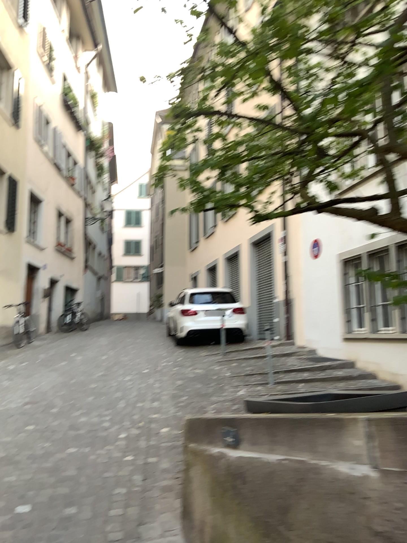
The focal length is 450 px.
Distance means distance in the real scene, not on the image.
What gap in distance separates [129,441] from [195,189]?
2459 millimetres

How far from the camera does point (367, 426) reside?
1.38 metres

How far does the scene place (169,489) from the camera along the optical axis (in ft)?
9.83

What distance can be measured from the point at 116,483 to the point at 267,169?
233 centimetres

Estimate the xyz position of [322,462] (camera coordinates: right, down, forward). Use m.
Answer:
(0.40, 0.66, 1.55)

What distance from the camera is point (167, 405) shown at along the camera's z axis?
196 inches

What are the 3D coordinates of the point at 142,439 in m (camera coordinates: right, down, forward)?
(-0.55, 1.48, 3.98)

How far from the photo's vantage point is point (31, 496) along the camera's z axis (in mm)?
2959

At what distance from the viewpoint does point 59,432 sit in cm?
414

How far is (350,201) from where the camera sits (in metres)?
2.48

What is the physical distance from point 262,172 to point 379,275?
0.77 meters

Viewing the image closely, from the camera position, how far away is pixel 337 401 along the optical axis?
7.47 feet

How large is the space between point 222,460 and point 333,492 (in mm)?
765

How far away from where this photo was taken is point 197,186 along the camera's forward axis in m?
2.50

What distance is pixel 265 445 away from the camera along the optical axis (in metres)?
1.86

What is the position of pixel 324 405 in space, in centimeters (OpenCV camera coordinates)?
(59, 66, 223)
